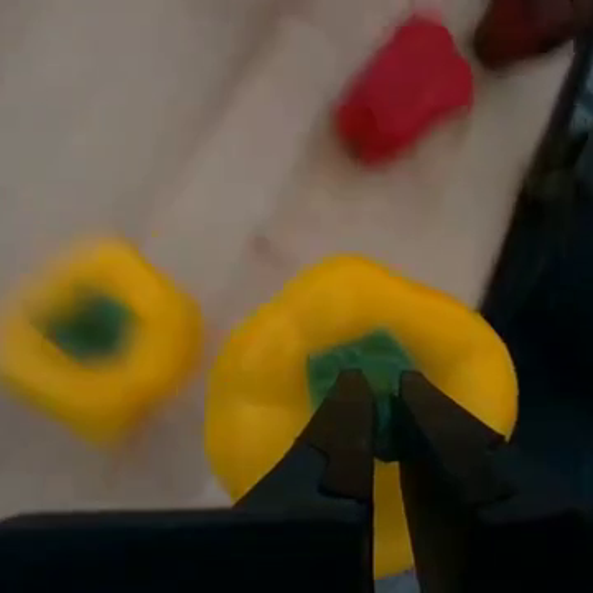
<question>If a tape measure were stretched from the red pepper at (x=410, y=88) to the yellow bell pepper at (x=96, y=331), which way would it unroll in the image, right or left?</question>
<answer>Left.</answer>
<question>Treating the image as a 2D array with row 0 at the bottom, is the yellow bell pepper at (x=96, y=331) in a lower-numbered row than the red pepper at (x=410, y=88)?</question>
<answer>Yes.</answer>
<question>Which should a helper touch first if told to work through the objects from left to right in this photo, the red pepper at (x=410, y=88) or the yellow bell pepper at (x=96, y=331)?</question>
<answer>The yellow bell pepper.</answer>
